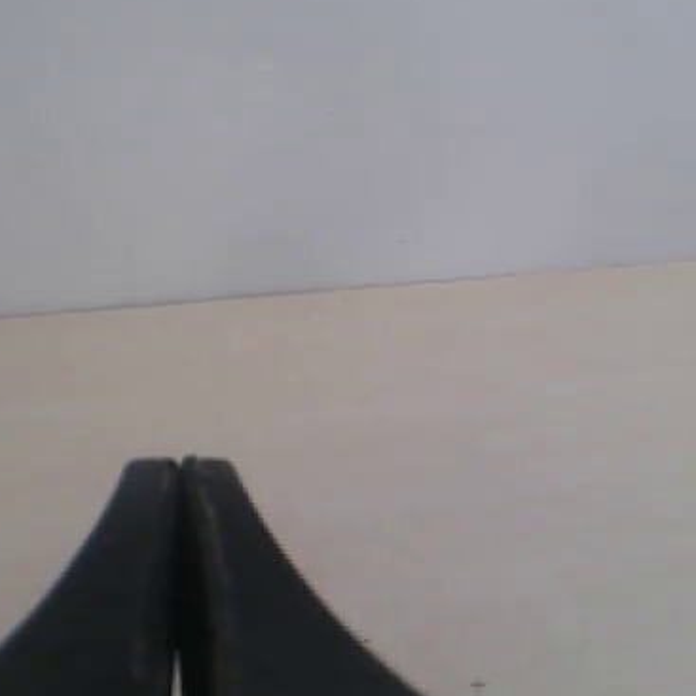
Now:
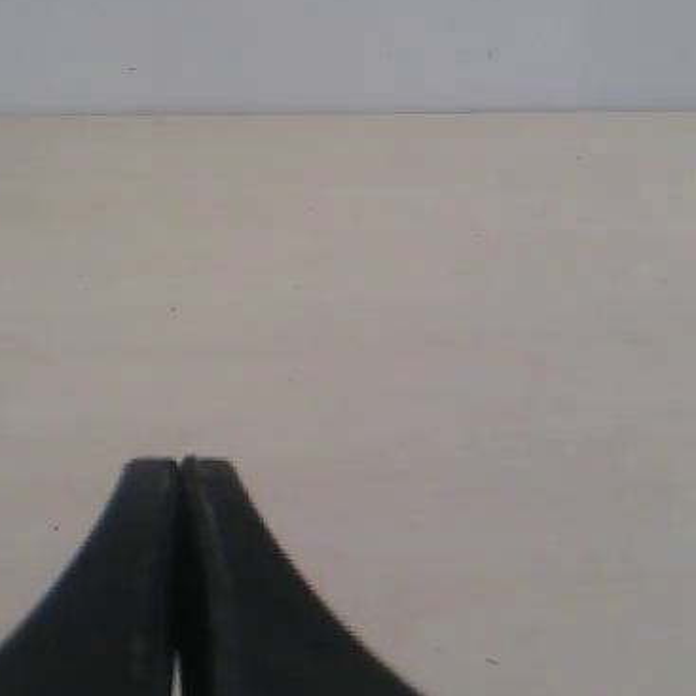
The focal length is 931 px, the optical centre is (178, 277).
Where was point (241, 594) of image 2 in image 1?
on the gripper
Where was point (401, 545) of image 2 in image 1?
out of view
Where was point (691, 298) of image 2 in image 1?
[301, 498]
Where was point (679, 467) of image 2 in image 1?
hidden
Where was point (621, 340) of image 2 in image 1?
hidden
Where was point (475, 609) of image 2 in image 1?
out of view
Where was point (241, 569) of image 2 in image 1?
on the gripper
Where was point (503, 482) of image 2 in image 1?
out of view
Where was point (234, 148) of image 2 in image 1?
out of view
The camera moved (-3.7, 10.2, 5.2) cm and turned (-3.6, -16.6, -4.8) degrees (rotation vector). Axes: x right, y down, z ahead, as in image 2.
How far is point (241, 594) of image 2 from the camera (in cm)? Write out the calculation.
In image 1: it moves with the camera, so can't triangulate
Depth by eye ≈ 8.4 cm
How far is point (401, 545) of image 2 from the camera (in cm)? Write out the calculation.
In image 1: out of view, so can't triangulate
Depth by eye ≈ 34.7 cm
